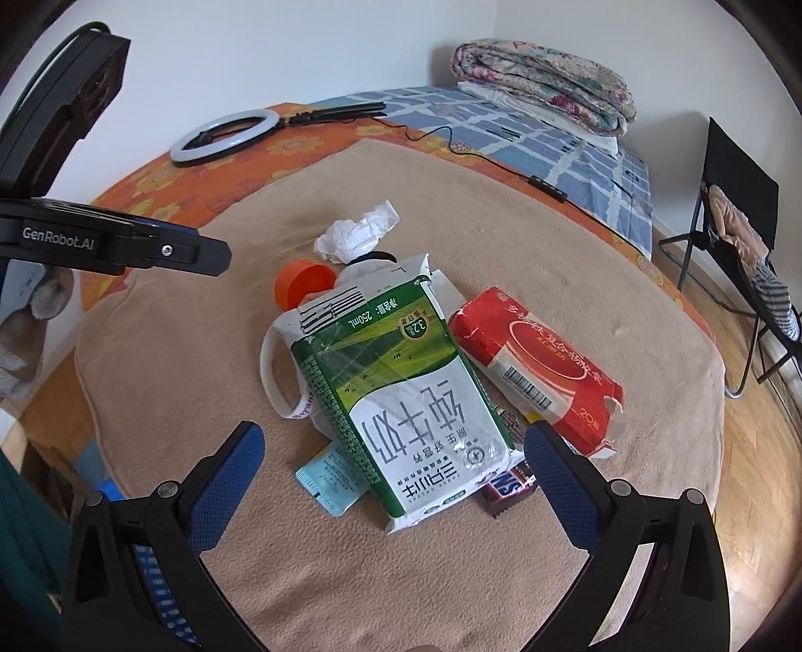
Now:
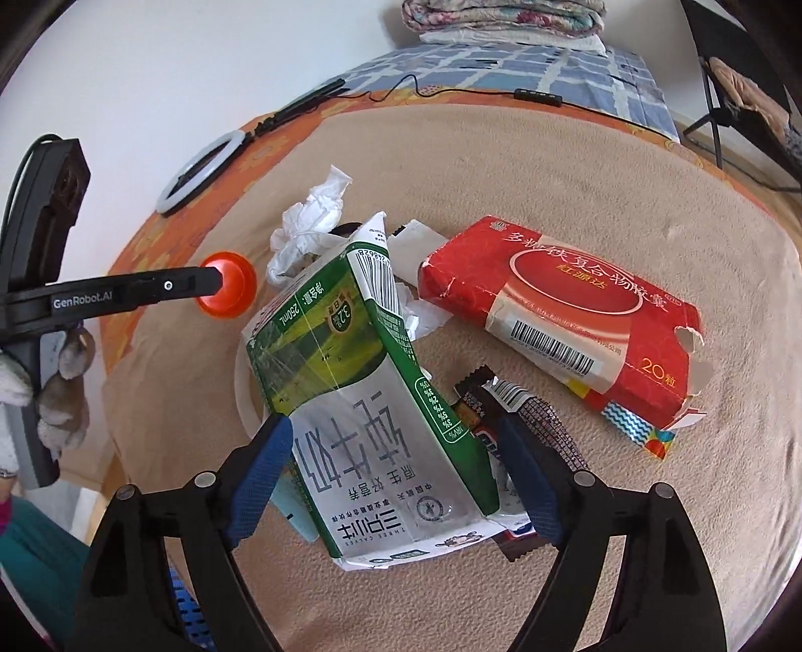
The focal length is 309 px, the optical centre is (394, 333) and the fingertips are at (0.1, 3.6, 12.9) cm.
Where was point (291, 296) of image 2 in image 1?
[361, 304]
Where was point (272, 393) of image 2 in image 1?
[337, 384]
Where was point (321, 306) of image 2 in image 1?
[394, 317]
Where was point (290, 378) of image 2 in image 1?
[358, 372]
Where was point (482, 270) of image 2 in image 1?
[493, 327]
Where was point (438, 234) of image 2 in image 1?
[454, 286]
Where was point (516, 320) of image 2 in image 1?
[510, 366]
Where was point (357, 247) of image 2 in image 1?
[425, 279]
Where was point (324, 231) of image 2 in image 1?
[363, 251]
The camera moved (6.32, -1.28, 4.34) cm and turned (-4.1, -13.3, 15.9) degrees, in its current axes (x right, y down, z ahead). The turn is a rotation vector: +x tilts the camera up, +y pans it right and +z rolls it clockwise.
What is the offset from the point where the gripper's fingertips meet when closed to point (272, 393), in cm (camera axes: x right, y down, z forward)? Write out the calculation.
In image 1: (337, 384)
Lens distortion: small
With the camera's turn undone = (337, 384) rotated by (4.1, 13.3, -15.9) degrees = (421, 365)
Parallax in x = 421 − 272 = 149 px
Pixels from centre = 421 − 394 = 27 px
Depth = (focal length × move right − pixels from centre × move ahead) ÷ parallax = (309 × 6.32 − 27 × 4.34) ÷ 149 = (1952.88 − 117.18) ÷ 149 = 1835.7 ÷ 149 = 12.3 cm
Right of the camera ≈ -5.2 cm
Down from the camera ≈ 2.6 cm
From the fingertips = (right, down, depth) − fingertips = (-5.2, 2.6, 12.3) − (0.1, 3.6, 12.9) = (-5.3, -1.0, -0.6) cm
Would the fingertips close on that exact spot? no
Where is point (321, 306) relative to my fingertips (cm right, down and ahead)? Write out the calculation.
In image 1: (394, 317)
Lens distortion: small
With the camera's turn undone = (394, 317) rotated by (4.1, 13.3, -15.9) degrees = (459, 285)
Parallax in x = 459 − 321 = 138 px
Pixels from centre = 459 − 394 = 65 px
Depth = (focal length × move right − pixels from centre × move ahead) ÷ parallax = (309 × 6.32 − 65 × 4.34) ÷ 138 = (1952.88 − 282.1) ÷ 138 = 1670.78 ÷ 138 = 12.1 cm
Right of the camera = (x − centre x) × depth ÷ focal length = (321 − 394) × 12.1 ÷ 309 = -2.9 cm
Down from the camera = (y − centre y) × depth ÷ focal length = (306 − 333) × 12.1 ÷ 309 = -1.1 cm
From the fingertips = (right, down, depth) − fingertips = (-2.9, -1.1, 12.1) − (0.1, 3.6, 12.9) = (-3.0, -4.7, -0.8) cm
Would the fingertips close on that exact spot? no
